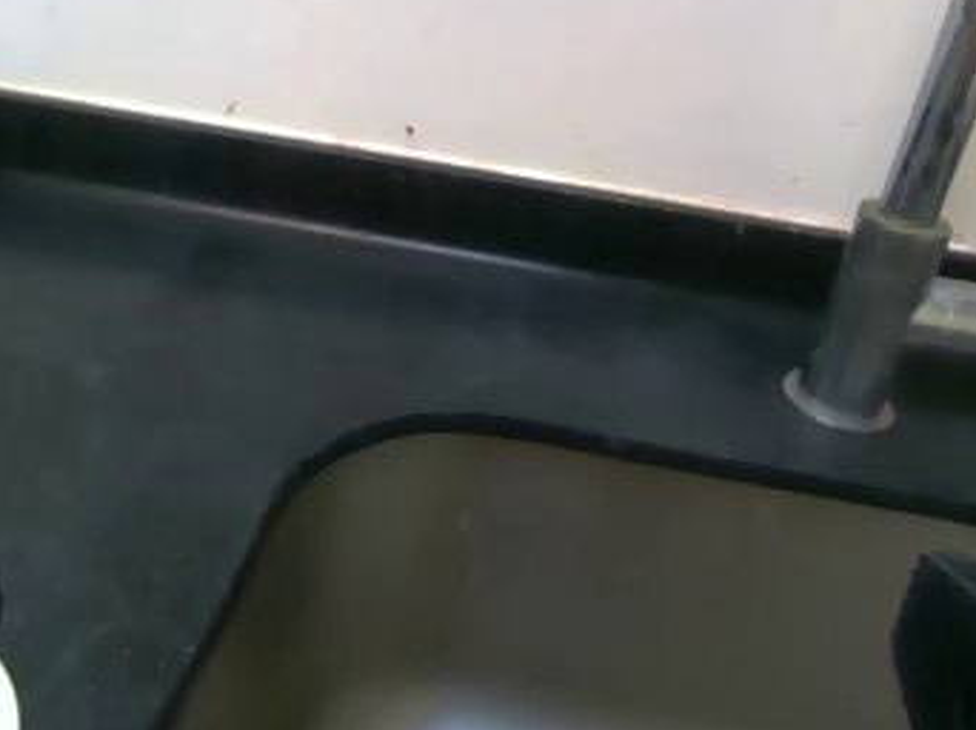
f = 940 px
Is 82 cm more than the distance from the fingertips to the tap at column 966, row 106? Yes or no?
Answer: yes
